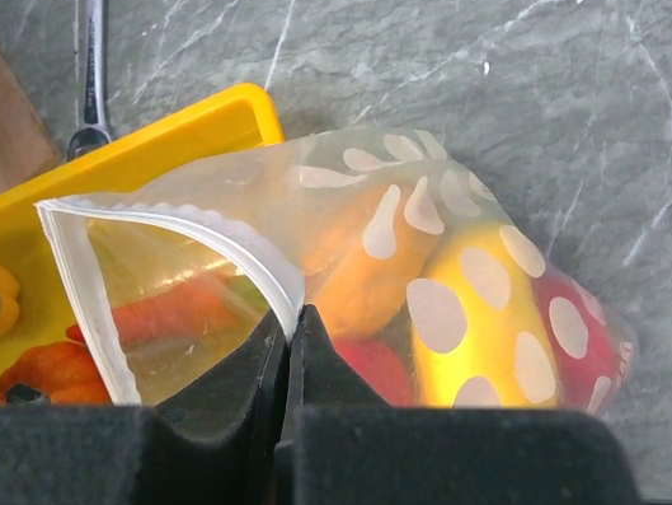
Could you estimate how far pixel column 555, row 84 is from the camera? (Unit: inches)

14

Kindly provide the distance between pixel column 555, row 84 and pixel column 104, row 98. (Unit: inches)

14

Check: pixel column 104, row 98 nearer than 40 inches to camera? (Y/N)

Y

